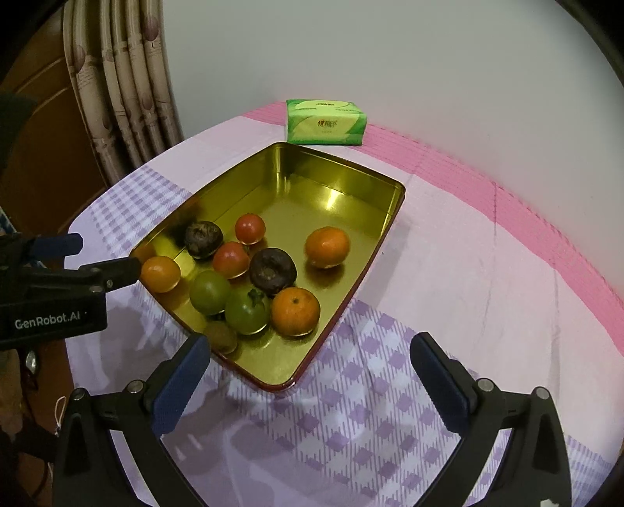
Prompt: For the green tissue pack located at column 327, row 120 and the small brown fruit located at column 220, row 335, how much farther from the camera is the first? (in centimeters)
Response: 17.6

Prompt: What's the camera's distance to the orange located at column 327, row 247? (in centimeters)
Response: 20.0

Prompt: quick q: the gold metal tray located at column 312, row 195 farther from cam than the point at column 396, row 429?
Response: Yes

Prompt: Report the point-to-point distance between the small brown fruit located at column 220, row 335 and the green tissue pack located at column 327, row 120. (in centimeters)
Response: 34.8

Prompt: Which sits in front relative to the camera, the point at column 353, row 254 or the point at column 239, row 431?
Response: point at column 239, row 431

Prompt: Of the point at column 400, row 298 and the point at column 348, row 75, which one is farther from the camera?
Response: point at column 348, row 75

